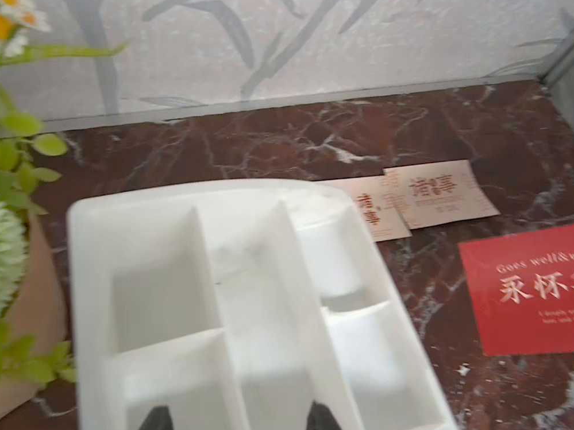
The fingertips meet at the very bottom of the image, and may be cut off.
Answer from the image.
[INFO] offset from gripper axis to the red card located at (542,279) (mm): right by 256 and down by 111
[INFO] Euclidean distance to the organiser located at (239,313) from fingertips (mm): 134
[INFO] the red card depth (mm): 327
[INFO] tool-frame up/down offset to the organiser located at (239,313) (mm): down by 68
